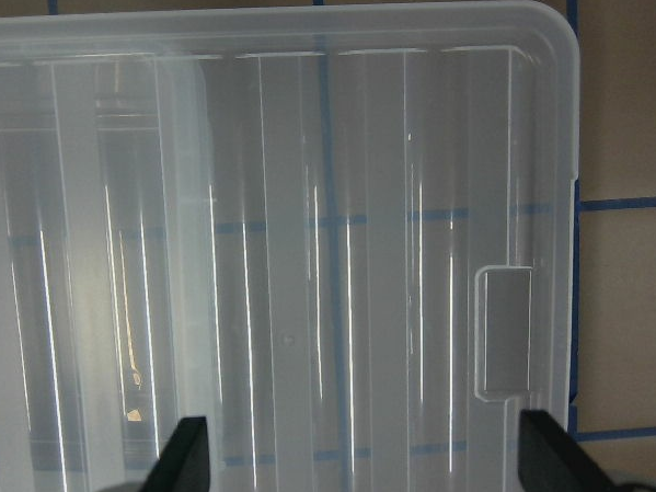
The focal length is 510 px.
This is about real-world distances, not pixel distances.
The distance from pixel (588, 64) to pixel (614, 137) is 74mm.
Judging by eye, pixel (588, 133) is 489mm from the camera.
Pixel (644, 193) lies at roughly 499mm from the camera.
